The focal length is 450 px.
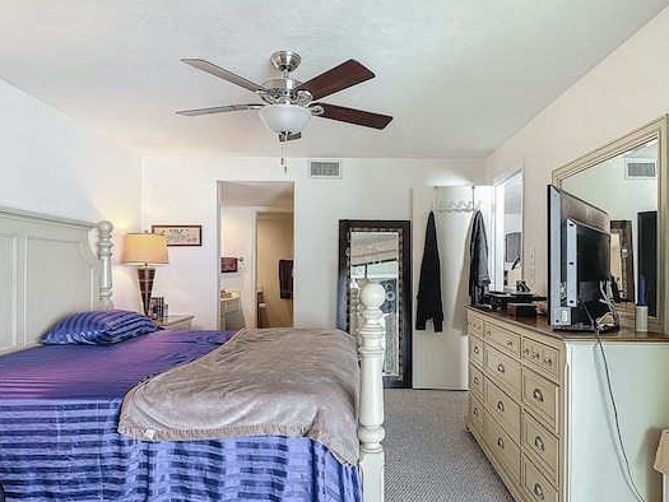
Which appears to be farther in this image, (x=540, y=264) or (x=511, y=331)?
(x=540, y=264)

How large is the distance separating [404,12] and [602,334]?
1596mm

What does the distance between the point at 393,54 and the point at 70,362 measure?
234 centimetres

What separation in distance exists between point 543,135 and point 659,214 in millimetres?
1447

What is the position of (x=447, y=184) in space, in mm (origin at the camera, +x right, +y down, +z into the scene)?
(1207, -707, 4765)

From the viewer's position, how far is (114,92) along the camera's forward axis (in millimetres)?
2969

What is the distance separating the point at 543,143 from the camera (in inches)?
126

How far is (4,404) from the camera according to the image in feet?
6.08

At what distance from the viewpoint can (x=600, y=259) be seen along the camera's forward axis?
214 cm

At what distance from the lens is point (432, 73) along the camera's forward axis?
258 centimetres

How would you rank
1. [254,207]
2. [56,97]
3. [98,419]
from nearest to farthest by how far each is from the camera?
[98,419], [56,97], [254,207]

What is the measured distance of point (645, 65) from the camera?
79.8 inches

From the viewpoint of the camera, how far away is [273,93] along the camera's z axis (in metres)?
2.25

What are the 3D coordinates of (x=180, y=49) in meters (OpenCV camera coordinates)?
(-0.78, -1.03, 2.36)

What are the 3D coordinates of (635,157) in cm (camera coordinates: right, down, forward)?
(143, -44, 210)

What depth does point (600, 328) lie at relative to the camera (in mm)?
1951

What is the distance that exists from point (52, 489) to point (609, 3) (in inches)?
119

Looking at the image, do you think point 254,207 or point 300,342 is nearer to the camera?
point 300,342

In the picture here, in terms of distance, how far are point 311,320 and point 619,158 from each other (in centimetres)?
327

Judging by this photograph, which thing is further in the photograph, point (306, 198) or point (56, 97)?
point (306, 198)

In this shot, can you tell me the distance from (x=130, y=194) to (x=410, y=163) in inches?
111

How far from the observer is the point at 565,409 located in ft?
5.72

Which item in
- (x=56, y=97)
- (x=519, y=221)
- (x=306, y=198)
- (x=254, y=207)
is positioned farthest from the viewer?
(x=254, y=207)
